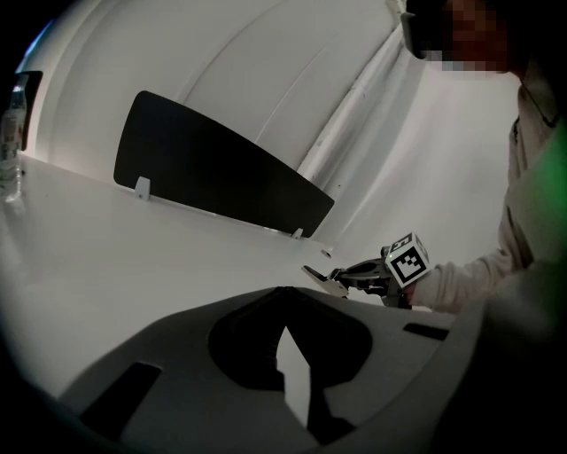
* **direct distance the surface at (x=387, y=188)–the surface at (x=200, y=279) (inches):** 41
* **dist the surface at (x=174, y=300) to the surface at (x=384, y=183) (inches):** 43
* **the surface at (x=384, y=183) camera distance (inches):** 29
* **the surface at (x=387, y=188) z distance from camera (inches):** 29
* **lens-to-surface at (x=165, y=246) distance (inches):** 9
* **estimated depth of the surface at (x=376, y=289) (inches):** 10
* **the surface at (x=174, y=300) vs the surface at (x=200, y=279) nearer:** surface at (x=174, y=300)
